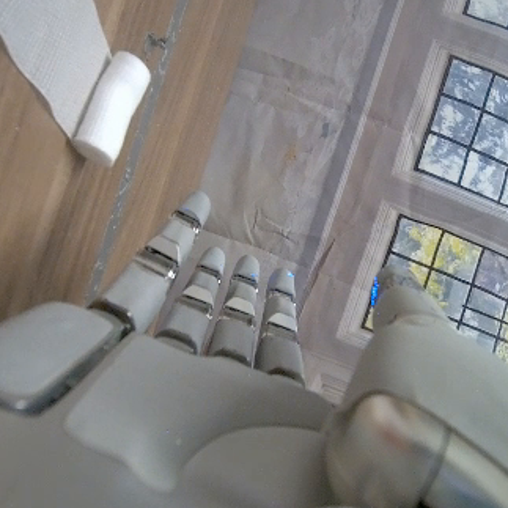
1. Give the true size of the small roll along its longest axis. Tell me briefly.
Around 56 mm, longest side.
